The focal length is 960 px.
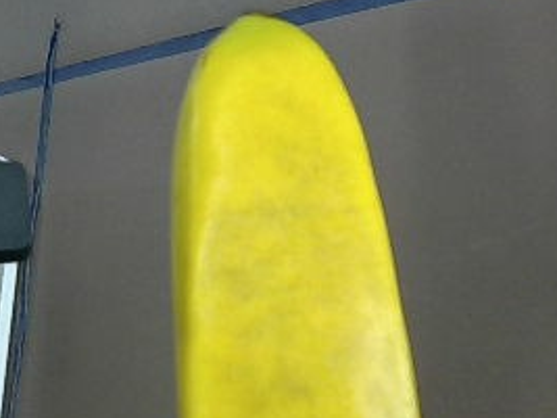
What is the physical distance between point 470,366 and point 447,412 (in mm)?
22

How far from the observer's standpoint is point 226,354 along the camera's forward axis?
0.405ft

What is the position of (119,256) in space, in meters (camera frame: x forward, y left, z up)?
(0.567, 0.094, -0.028)

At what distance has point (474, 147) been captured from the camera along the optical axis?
0.425 m

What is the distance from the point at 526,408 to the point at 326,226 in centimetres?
28.4

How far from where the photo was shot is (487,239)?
413 mm

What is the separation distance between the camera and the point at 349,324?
0.125m

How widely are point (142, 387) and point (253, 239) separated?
42.3 cm

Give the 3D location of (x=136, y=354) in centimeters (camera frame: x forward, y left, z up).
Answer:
(54.3, 8.1, -8.3)

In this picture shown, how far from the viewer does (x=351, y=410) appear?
12.1 centimetres

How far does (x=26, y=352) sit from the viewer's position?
0.611 metres

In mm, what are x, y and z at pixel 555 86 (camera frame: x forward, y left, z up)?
(405, -113, 50)

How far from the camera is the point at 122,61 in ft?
1.960

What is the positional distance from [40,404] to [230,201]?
499mm

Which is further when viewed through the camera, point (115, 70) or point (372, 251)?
point (115, 70)

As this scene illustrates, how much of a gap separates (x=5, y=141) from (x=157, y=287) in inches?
7.91

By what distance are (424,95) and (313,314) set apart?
334 millimetres

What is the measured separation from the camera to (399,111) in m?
0.454

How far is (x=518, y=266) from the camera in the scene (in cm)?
40.2
